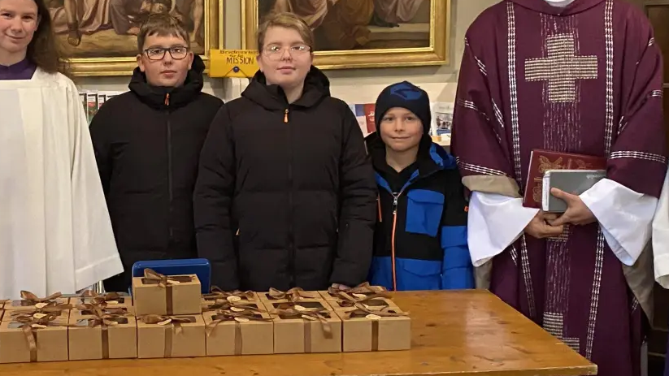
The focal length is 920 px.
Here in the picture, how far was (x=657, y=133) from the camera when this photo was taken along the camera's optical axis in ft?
10.4

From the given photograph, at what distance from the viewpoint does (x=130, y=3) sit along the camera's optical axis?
181 inches

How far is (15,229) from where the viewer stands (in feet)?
10.3

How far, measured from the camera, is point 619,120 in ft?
10.6

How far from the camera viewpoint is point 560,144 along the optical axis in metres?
3.22

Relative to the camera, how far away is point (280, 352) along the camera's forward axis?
239 cm

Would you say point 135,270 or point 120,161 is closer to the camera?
point 135,270

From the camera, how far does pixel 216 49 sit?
187 inches

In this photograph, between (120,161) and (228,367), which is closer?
(228,367)

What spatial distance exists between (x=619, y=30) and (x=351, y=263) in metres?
1.19

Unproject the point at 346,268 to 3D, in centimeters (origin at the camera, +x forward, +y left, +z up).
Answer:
(315, -4, -27)

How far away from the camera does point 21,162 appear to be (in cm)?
311

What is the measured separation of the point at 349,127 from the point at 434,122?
186cm

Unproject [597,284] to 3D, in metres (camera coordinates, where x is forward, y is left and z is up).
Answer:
(3.23, -0.87, -0.32)

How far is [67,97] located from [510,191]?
157cm

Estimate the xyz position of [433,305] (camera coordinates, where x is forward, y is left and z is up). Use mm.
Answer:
(2846, -292, -354)

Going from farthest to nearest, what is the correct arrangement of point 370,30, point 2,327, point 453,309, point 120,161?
1. point 370,30
2. point 120,161
3. point 453,309
4. point 2,327

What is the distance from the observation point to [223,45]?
480 centimetres

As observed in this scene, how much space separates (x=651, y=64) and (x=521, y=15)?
0.45 metres

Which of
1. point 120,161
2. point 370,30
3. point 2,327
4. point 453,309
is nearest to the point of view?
point 2,327

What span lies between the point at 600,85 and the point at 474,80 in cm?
41

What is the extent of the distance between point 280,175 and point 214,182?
0.74 ft

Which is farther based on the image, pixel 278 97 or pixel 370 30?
pixel 370 30
